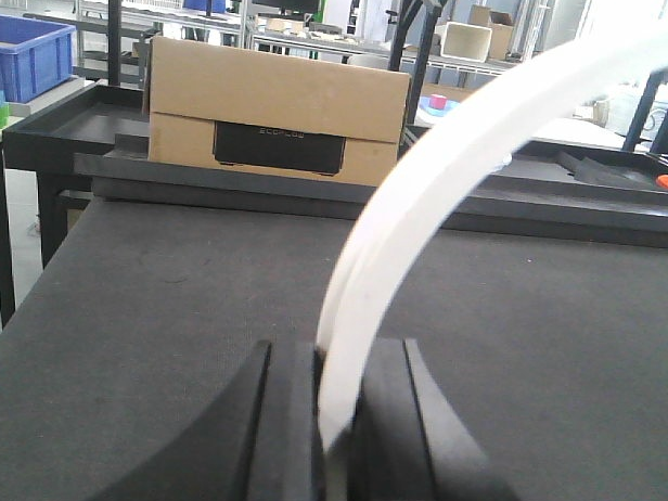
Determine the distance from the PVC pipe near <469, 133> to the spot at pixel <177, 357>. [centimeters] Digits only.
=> 57.1
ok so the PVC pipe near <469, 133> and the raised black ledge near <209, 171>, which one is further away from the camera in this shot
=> raised black ledge
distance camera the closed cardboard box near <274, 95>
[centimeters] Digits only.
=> 91.9
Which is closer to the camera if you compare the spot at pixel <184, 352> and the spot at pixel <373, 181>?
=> spot at pixel <184, 352>
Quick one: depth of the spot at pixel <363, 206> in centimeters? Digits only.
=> 100.2
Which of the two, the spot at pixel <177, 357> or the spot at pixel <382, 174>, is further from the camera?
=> spot at pixel <382, 174>
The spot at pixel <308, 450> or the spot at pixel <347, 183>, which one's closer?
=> spot at pixel <308, 450>
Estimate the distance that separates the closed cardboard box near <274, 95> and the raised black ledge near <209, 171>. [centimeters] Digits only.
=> 17.5
